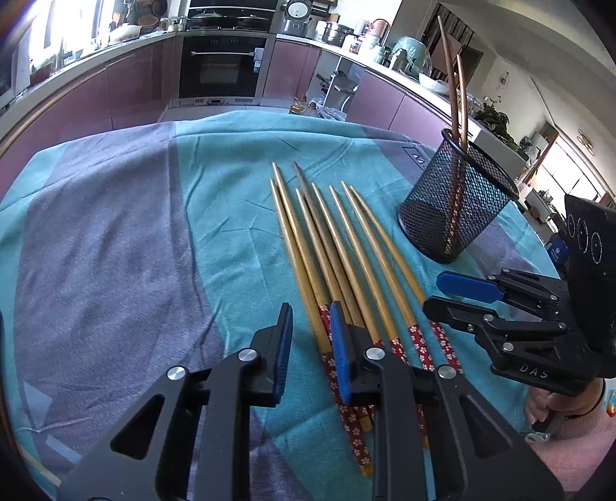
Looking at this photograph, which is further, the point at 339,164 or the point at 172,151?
the point at 339,164

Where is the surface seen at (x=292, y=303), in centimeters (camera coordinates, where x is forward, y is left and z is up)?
(13.7, 1.1, -3.2)

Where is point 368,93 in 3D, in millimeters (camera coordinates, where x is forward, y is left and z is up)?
(1080, -321, 863)

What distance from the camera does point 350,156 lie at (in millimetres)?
261

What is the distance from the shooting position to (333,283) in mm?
149

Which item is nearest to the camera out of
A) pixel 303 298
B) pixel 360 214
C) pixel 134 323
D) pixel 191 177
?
pixel 134 323

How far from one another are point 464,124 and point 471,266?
147 millimetres

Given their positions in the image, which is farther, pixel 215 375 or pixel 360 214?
pixel 360 214

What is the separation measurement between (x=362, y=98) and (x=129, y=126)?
1288 millimetres

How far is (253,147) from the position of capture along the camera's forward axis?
21.1 cm

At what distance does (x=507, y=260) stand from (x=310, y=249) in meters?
0.29

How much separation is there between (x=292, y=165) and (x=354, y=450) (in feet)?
0.76

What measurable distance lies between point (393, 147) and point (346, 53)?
138.0 cm

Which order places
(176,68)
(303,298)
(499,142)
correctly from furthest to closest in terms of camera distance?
(176,68)
(499,142)
(303,298)

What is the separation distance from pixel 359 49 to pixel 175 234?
1.95 meters

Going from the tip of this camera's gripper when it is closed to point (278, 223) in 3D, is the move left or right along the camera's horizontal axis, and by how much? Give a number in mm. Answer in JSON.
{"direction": "left", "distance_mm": 23}

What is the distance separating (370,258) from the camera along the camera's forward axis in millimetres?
176

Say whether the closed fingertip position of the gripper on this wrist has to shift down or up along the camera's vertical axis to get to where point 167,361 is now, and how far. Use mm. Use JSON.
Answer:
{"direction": "down", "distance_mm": 22}

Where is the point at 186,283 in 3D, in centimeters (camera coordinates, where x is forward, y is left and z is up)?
(12.4, 7.2, -2.0)

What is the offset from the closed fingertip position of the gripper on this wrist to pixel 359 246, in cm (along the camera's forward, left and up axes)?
(4.6, -3.7, 3.7)

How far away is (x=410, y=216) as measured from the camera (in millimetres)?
203

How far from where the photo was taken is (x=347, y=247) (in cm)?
17.6

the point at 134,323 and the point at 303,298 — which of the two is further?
the point at 303,298

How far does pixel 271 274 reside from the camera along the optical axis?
145mm

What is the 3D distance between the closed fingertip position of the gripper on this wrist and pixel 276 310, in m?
0.02

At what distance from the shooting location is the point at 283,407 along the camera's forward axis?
0.10 m

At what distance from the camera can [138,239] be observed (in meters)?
0.13
